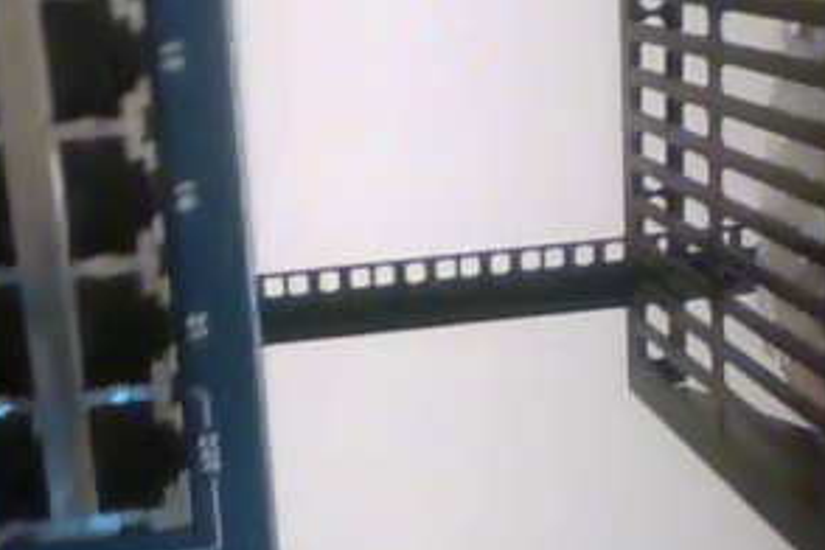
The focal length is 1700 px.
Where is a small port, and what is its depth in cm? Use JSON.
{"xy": [105, 186], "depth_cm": 17.7}
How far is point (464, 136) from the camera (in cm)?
252.5
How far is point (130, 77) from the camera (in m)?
0.17
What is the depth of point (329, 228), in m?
2.57
